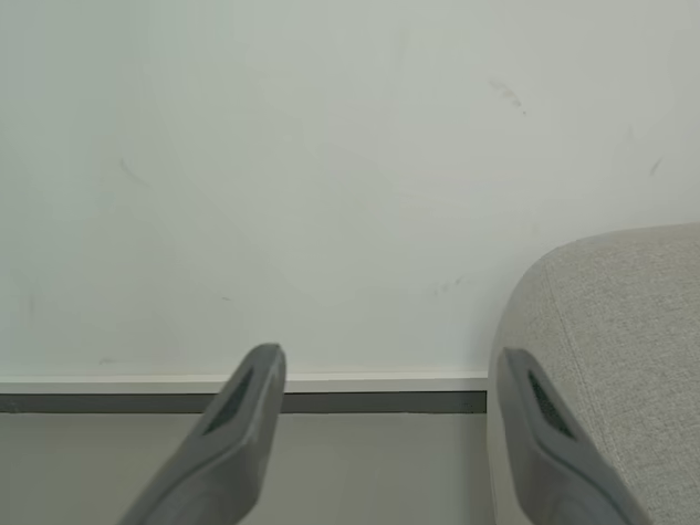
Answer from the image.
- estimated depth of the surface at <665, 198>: 22.7 in
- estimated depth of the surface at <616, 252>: 16.2 in
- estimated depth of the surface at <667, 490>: 8.8 in
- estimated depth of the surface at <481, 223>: 24.5 in
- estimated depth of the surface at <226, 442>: 3.2 in
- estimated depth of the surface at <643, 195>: 22.8 in
